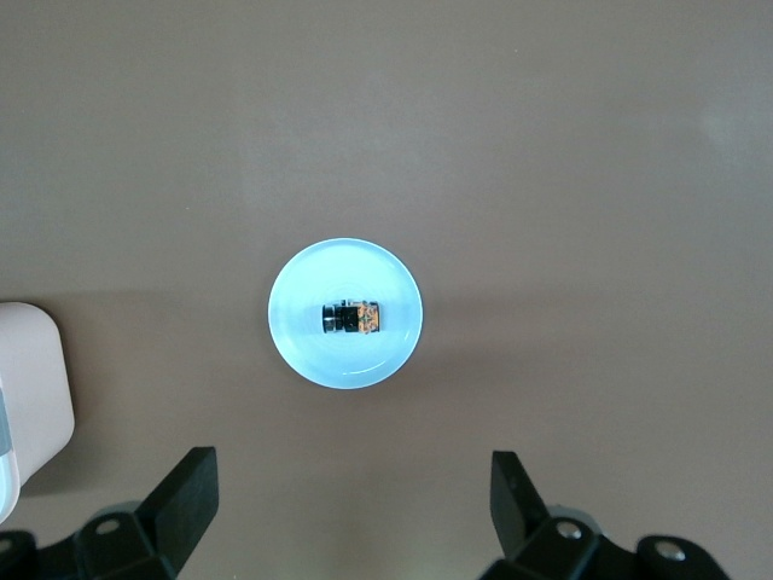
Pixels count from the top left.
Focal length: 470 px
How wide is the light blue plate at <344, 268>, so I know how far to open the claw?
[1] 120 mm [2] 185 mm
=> 2
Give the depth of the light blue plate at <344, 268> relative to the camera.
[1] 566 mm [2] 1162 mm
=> 1
